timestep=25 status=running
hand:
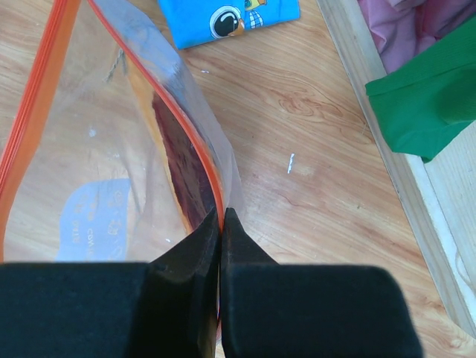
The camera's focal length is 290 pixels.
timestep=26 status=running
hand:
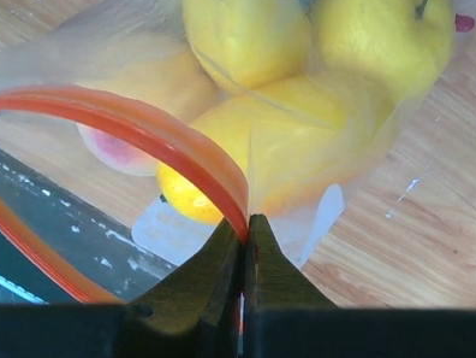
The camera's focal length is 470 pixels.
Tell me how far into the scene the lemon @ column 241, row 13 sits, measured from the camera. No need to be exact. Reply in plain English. Somewhere near 22 centimeters.
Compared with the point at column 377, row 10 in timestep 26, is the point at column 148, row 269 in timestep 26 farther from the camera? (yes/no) Yes
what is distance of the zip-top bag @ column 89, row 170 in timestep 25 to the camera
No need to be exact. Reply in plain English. It's about 36 centimeters away.
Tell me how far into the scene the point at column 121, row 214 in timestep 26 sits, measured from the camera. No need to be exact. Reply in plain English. Somewhere near 43 centimeters.
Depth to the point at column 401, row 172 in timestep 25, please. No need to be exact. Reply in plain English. I'd say 34 centimeters.
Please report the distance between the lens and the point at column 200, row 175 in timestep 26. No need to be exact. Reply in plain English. Looks like 13 centimeters.
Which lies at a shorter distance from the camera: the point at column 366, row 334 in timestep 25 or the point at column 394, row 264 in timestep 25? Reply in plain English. Closer: the point at column 366, row 334 in timestep 25
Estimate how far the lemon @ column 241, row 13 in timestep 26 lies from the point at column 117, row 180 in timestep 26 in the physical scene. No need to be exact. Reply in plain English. Somewhere around 23 centimeters.
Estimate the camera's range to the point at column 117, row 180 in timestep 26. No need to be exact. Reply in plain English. Close to 41 centimeters.
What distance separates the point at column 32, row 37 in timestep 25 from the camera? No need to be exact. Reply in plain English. Estimated at 35 centimeters.
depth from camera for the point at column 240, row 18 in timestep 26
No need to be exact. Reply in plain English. About 22 centimeters from the camera.
